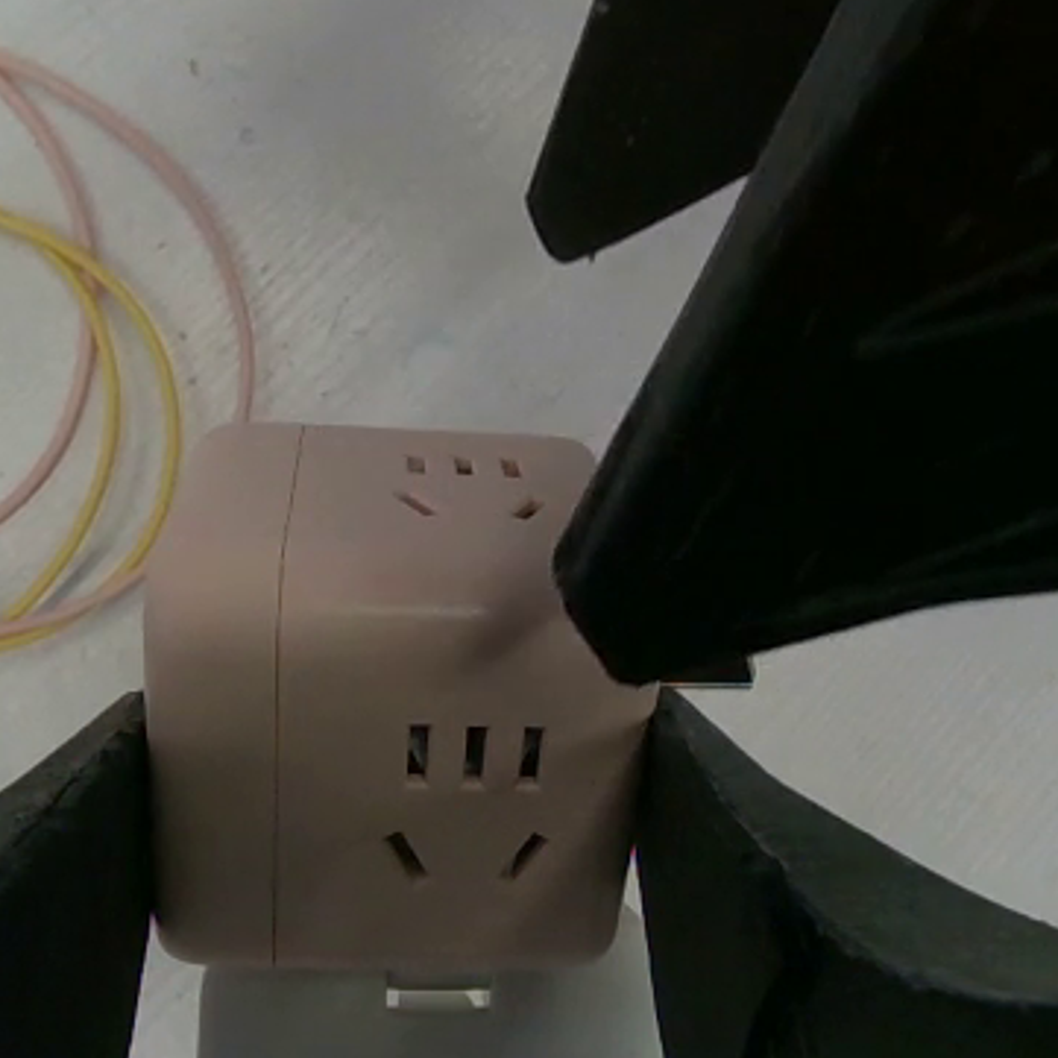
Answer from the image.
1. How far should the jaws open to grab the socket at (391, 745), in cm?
Probably around 5.4 centimetres.
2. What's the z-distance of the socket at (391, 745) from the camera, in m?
That's 0.123 metres.
